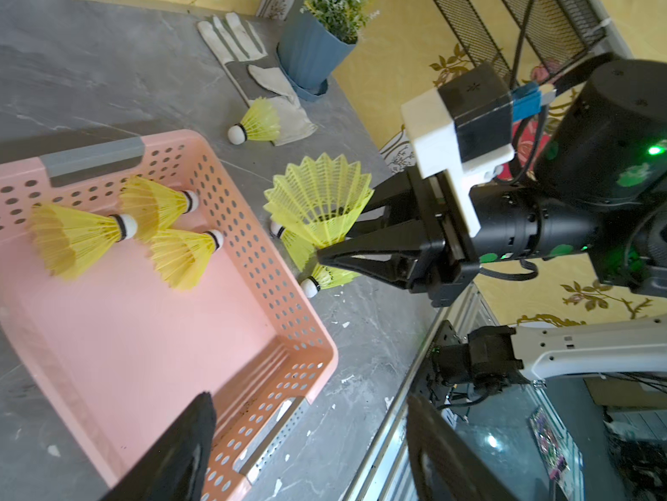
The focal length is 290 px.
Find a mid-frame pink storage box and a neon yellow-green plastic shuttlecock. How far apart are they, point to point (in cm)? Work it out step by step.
Mid-frame pink storage box: pixel (122, 345), depth ≈ 27.8 cm
Neon yellow-green plastic shuttlecock: pixel (154, 203), depth ≈ 29.2 cm
Offset in the image plane ≈ 13.4 cm
Depth offset = 29.2 - 27.8 = 1.4 cm
Straight-line distance = √(offset in the image plane² + depth offset²) = √(13.4² + 1.4²) = 13.5 cm
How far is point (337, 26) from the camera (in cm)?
50.5
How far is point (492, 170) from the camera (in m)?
0.149
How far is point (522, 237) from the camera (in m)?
0.191
